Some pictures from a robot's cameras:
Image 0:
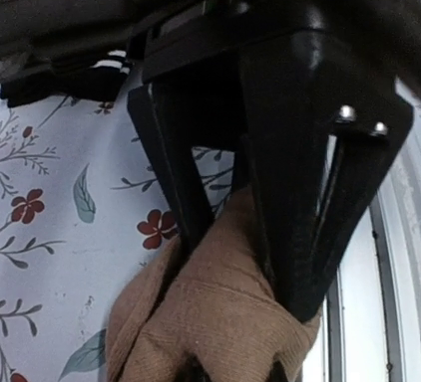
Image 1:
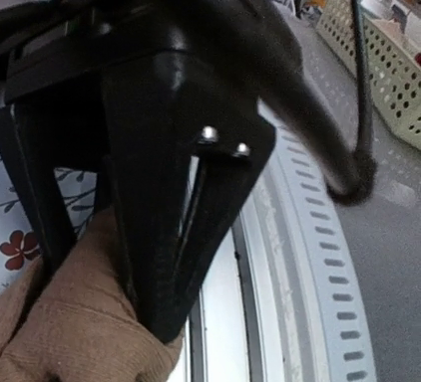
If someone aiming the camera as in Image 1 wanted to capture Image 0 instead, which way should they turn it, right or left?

left

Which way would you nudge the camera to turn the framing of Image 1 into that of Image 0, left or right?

left

